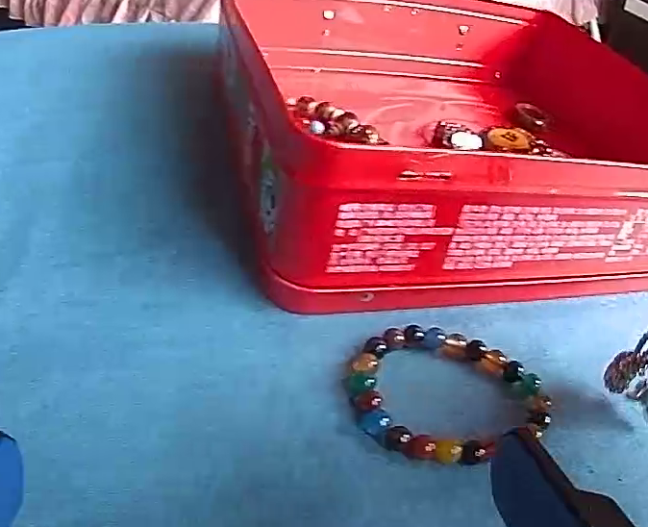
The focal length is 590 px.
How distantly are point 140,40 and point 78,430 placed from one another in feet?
1.054

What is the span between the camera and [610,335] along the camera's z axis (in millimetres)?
233

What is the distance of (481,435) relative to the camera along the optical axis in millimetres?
183

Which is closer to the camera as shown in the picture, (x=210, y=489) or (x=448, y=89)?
(x=210, y=489)

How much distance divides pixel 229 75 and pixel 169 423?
18.9 cm

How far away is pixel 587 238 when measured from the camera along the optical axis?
0.223 m

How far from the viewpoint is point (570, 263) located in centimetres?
23.1

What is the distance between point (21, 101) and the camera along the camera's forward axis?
0.305 meters

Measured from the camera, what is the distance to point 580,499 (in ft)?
0.278

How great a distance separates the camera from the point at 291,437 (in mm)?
172

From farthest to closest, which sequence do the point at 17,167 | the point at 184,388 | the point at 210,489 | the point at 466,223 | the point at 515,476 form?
the point at 17,167, the point at 466,223, the point at 184,388, the point at 210,489, the point at 515,476

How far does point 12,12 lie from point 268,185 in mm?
1531

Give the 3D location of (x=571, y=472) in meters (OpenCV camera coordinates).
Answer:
(0.084, 0.068, 0.176)

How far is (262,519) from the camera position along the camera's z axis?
0.490 ft

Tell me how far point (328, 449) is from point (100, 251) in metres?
0.118

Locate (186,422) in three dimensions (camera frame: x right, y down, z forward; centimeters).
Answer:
(-4.0, 4.8, 16.9)

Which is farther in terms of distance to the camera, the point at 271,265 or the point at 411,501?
the point at 271,265

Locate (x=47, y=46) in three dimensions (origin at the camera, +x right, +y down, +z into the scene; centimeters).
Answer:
(-19.3, -15.6, 36.8)

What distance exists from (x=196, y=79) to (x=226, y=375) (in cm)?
22.9

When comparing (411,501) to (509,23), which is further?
(509,23)

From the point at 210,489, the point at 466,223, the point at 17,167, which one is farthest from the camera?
the point at 17,167

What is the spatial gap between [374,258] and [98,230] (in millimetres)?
113

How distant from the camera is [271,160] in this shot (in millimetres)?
200
